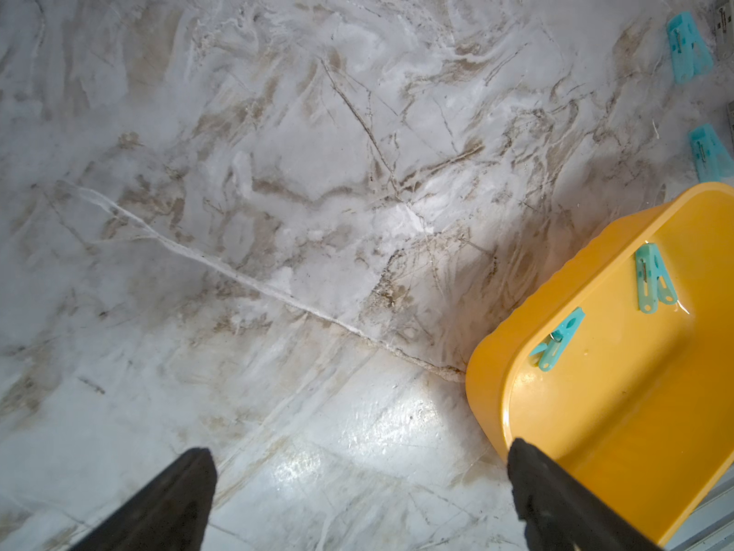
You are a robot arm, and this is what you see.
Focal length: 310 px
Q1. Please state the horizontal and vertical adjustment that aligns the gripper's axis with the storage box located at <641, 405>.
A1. Right by 24.9 cm, then down by 12.6 cm

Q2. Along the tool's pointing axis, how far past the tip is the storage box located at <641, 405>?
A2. Around 13.9 cm

